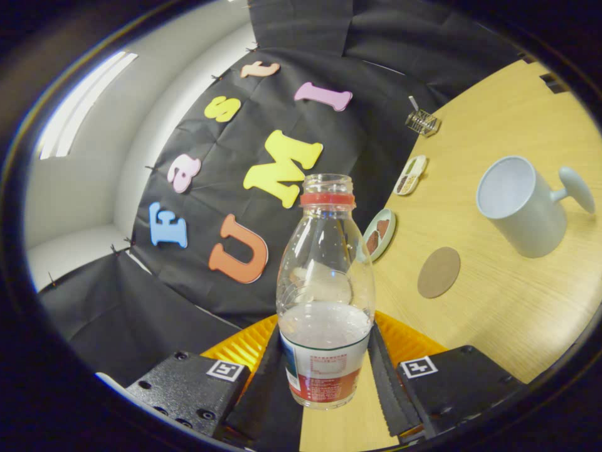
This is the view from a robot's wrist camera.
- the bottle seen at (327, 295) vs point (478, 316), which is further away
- point (478, 316)
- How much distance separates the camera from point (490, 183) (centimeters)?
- 12 centimeters
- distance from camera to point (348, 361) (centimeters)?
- 9 centimeters
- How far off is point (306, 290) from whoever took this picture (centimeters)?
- 10 centimeters
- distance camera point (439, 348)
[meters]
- 0.07 meters
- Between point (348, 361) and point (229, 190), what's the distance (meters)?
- 0.96 meters
